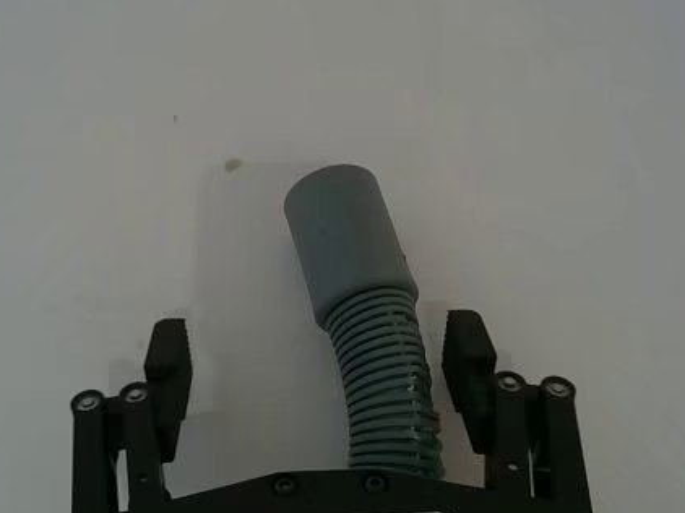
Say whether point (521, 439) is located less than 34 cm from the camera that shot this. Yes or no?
Yes.

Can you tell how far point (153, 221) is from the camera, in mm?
191 mm.

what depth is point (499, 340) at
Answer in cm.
17.6 cm.

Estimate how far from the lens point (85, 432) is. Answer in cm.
13.9 cm.

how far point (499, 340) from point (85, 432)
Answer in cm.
10.8 cm.

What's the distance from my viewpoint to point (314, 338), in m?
0.175 m.

